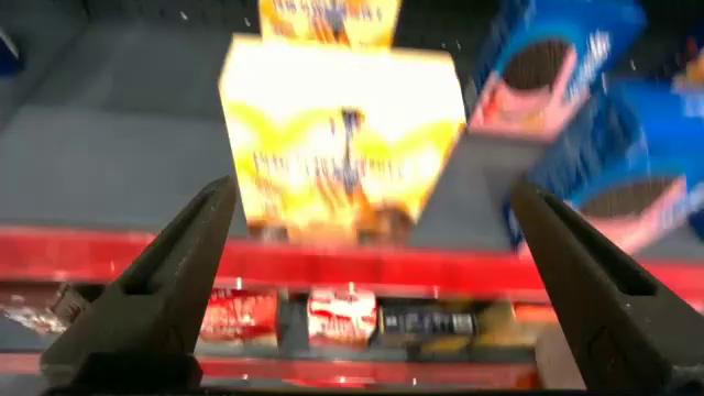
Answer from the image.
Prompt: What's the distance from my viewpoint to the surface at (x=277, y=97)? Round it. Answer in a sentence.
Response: The depth is 15 centimeters.

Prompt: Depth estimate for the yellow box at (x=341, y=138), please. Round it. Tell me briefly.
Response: About 17 centimeters from the camera.

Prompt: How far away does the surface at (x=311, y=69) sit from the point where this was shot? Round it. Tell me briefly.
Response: Around 16 centimeters.

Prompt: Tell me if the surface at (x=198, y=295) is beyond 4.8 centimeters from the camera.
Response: yes

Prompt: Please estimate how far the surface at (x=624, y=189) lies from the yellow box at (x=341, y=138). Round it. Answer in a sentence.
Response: It comes to 16 centimeters.

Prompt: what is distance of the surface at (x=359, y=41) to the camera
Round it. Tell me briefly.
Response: 29 centimeters or so.

